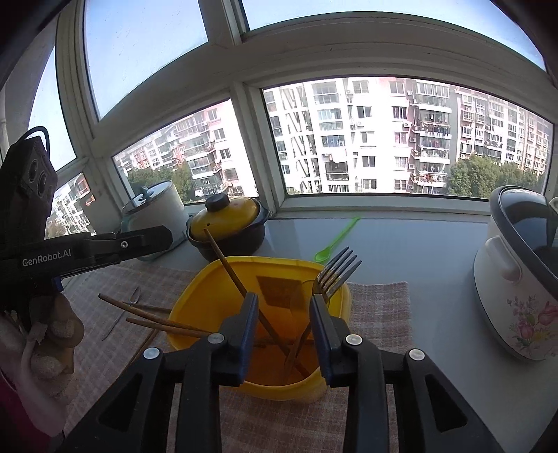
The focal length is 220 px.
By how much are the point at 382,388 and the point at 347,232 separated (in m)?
0.40

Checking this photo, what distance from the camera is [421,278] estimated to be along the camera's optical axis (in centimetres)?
29.5

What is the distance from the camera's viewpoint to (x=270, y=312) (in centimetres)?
24.8

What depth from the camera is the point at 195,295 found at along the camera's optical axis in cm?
19.2

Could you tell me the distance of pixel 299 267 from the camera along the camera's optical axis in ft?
0.62

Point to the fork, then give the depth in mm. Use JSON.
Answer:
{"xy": [331, 279], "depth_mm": 161}

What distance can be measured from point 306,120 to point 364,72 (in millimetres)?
170

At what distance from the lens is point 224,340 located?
0.251 ft

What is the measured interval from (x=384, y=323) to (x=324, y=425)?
0.15 m

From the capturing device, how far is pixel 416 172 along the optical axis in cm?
40.8

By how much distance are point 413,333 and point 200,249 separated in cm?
39.3

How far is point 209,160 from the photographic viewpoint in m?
0.55

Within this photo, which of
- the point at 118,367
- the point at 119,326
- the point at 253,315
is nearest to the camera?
the point at 253,315

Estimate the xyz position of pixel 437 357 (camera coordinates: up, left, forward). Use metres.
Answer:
(-0.146, -0.199, 0.190)

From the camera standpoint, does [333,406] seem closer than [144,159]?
Yes

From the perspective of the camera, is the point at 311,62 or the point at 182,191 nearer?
the point at 311,62

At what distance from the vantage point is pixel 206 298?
0.666 ft

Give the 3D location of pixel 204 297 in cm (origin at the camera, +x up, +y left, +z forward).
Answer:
(-5.5, 7.7, 20.2)
